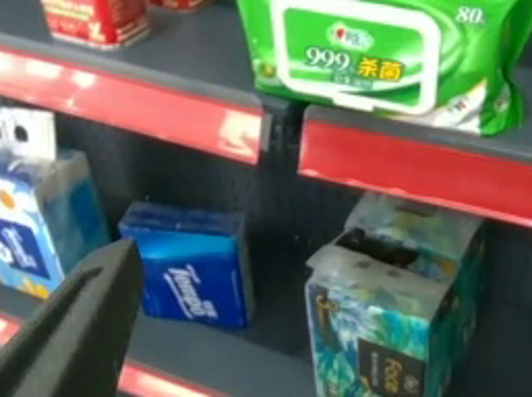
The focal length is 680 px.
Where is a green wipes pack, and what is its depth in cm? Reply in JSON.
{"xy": [381, 17], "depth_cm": 42.4}
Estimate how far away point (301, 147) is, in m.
0.502
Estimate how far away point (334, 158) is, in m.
0.493
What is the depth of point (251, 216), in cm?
96.8
